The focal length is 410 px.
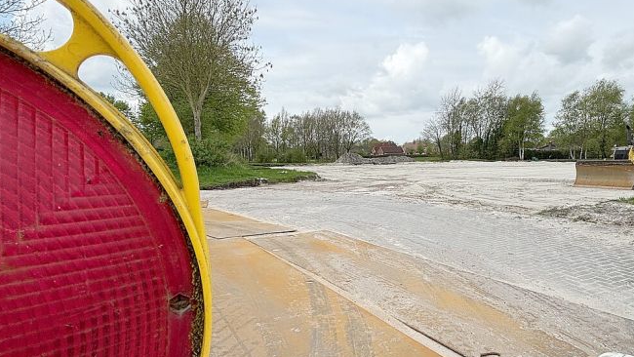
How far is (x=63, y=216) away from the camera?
628mm

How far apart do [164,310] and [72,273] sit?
0.50 ft

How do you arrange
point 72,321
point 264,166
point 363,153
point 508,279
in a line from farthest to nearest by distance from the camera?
point 363,153, point 264,166, point 508,279, point 72,321

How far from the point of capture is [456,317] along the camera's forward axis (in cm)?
275

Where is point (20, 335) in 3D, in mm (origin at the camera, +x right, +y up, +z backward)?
(-377, -203, -571)

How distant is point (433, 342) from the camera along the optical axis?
2351mm

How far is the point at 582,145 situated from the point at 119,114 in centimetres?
5987

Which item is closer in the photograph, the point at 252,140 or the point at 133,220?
the point at 133,220

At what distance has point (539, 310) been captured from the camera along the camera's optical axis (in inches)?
117

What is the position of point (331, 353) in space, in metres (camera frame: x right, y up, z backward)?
(0.09, -0.98, -2.27)

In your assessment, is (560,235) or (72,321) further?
(560,235)

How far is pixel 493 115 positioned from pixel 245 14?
47.8 metres

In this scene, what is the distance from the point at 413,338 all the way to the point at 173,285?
204 cm

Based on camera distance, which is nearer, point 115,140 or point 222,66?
point 115,140

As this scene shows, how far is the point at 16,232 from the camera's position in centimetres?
58

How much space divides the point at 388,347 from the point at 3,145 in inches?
84.6

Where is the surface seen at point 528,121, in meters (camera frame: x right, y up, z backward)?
(29.52, 7.96, -54.78)

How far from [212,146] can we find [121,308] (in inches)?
817

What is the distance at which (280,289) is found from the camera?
11.0 ft

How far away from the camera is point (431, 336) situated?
244 centimetres

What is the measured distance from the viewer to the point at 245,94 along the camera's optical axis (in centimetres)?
2291

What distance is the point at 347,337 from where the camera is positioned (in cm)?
246

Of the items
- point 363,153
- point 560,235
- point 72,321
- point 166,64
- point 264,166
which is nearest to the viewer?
point 72,321
